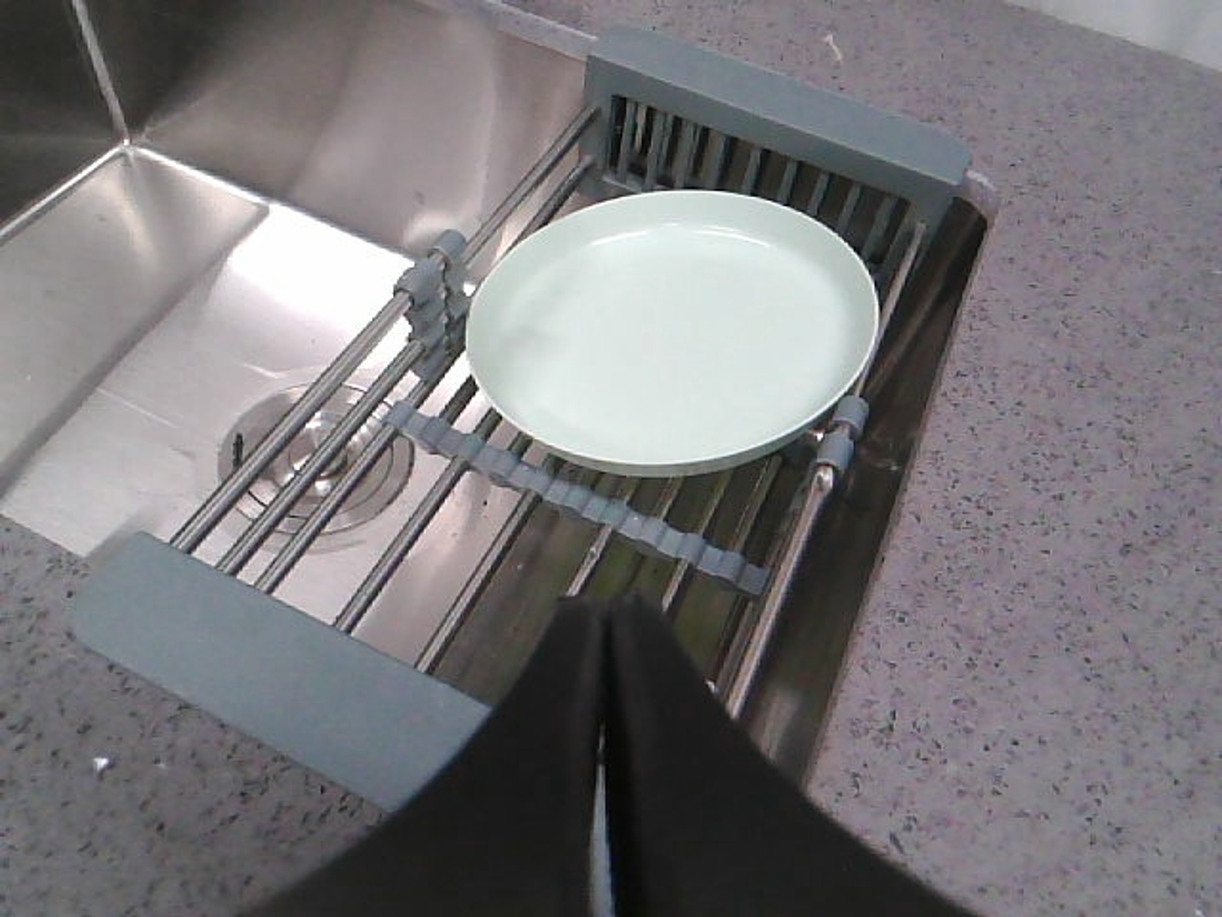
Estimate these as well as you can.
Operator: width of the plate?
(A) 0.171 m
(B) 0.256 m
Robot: (A) 0.171 m
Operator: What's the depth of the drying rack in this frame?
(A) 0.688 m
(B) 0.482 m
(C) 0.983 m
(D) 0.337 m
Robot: (B) 0.482 m
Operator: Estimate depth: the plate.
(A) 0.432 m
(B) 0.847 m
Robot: (A) 0.432 m
